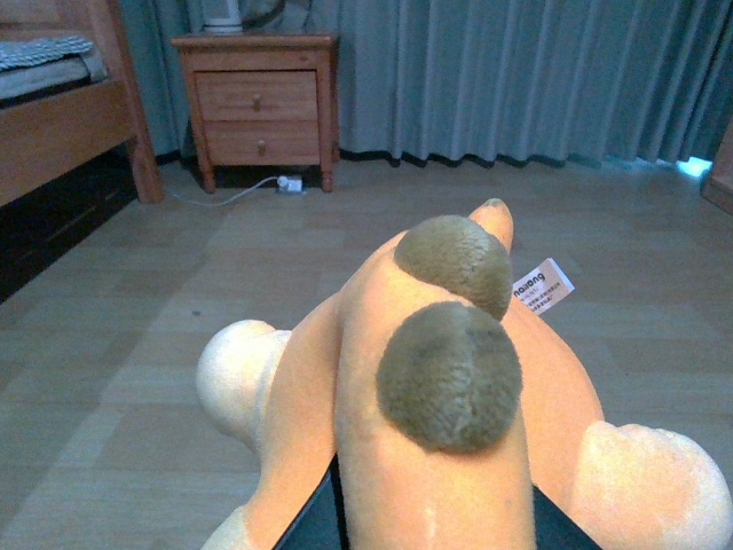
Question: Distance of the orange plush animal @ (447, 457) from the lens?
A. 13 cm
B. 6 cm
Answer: B

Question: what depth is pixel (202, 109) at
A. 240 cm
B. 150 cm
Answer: B

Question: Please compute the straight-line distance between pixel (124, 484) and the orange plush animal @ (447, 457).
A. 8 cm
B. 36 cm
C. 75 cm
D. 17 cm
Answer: C

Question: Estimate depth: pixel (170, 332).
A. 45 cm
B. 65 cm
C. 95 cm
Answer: C

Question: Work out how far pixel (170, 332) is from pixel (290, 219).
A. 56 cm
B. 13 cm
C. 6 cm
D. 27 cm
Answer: A

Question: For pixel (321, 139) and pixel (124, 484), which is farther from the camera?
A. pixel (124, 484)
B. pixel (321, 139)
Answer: B

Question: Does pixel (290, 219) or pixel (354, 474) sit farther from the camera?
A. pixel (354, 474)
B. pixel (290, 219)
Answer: B

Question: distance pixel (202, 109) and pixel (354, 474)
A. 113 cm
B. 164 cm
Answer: B

